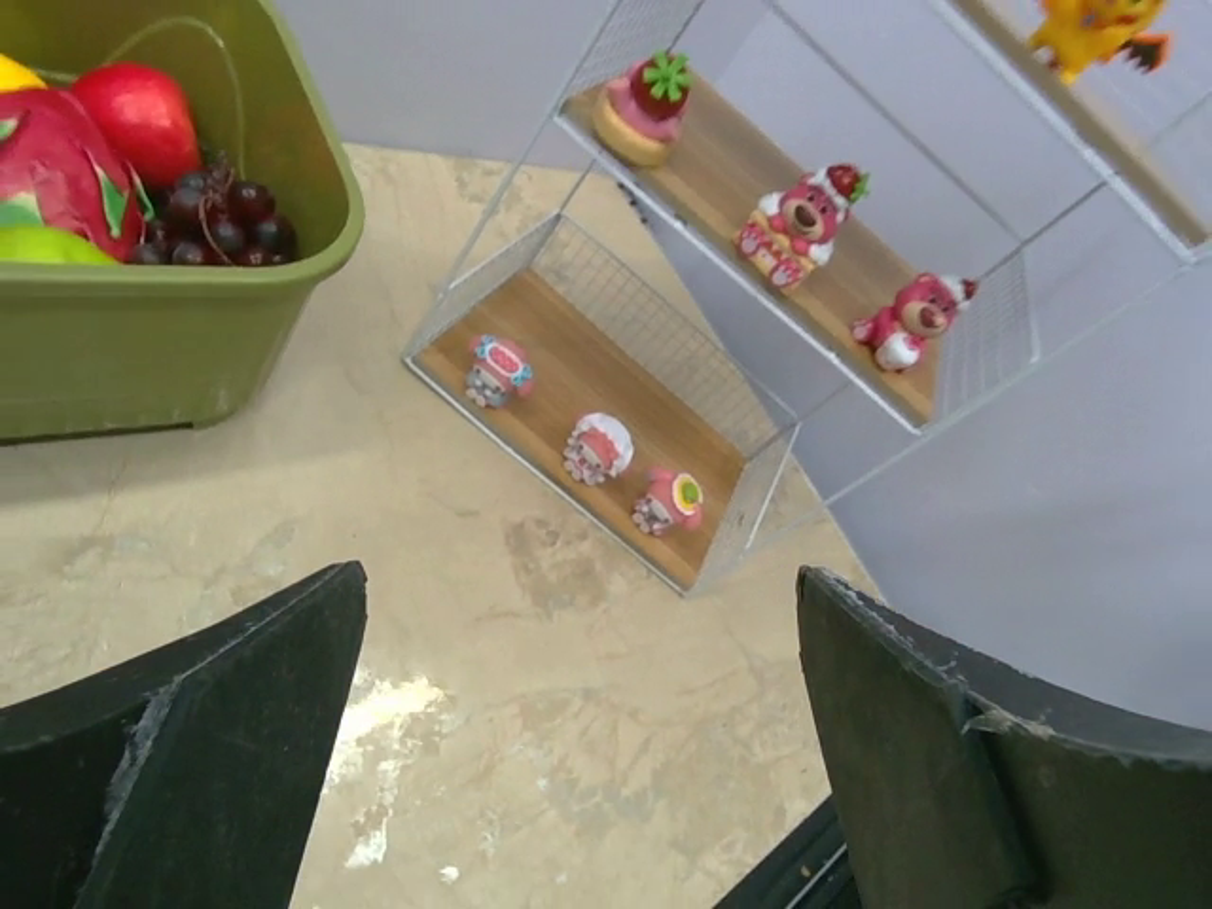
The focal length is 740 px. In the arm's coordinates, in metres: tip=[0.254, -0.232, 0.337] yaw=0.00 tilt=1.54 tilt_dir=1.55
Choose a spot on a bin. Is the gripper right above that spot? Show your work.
Bin: pixel (137, 345)
Where the gripper would land: (258, 868)
Offset right in the picture ≈ -0.134 m
Offset up in the picture ≈ 0.192 m
Picture right, in the arm's axes = (cos(yaw), sin(yaw)) = (cos(0.00), sin(0.00)) = (1.000, 0.000)
Picture up, in the arm's axes = (-sin(yaw), cos(yaw)) = (0.000, 1.000)
Move = offset right * picture right + offset up * picture up = -0.134 * (1.000, 0.000) + 0.192 * (0.000, 1.000) = (-0.134, 0.192) m
New position = tip + move = (0.254, -0.232) + (-0.134, 0.192) = (0.120, -0.040) m
Distance to move = sqrt((-0.134)^2 + 0.192^2) = 0.234 m
Lined up (within 0.02 m)? 0.234 >= 0.02, so no
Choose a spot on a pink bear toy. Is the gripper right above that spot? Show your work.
Pink bear toy: pixel (928, 303)
Where the gripper would land: (258, 868)
Offset right in the picture ≈ 0.235 m
Offset up in the picture ≈ 0.266 m
Picture right, in the arm's axes = (cos(yaw), sin(yaw)) = (cos(0.00), sin(0.00)) = (1.000, 0.000)
Picture up, in the arm's axes = (-sin(yaw), cos(yaw)) = (0.000, 1.000)
Move = offset right * picture right + offset up * picture up = 0.235 * (1.000, 0.000) + 0.266 * (0.000, 1.000) = (0.235, 0.266) m
New position = tip + move = (0.254, -0.232) + (0.235, 0.266) = (0.489, 0.034) m
Distance to move = sqrt(0.235^2 + 0.266^2) = 0.355 m
Lined up (within 0.02 m)? 0.355 >= 0.02, so no
